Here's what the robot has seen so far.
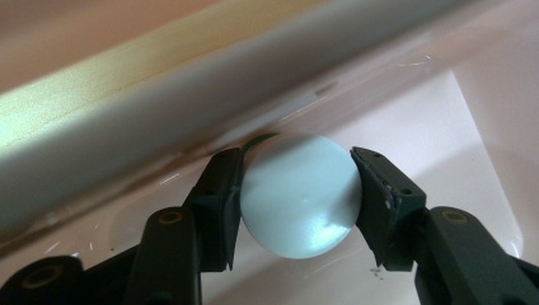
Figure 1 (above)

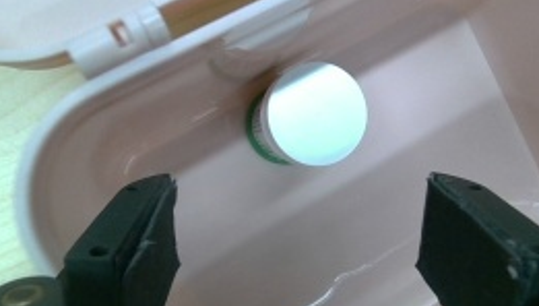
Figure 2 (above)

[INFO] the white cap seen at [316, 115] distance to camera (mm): 172
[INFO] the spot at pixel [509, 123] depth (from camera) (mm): 255
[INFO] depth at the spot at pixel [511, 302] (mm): 72
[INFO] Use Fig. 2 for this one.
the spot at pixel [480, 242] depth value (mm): 82
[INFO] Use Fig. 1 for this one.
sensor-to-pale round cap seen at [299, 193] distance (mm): 73
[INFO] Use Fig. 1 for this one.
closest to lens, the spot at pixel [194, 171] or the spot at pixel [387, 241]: spot at pixel [387, 241]
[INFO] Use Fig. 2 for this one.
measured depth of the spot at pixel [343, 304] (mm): 229
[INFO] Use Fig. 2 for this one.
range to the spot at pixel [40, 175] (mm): 90
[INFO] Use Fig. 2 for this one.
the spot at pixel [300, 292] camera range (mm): 224
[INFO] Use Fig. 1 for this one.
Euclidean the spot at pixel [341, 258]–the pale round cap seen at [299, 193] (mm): 92
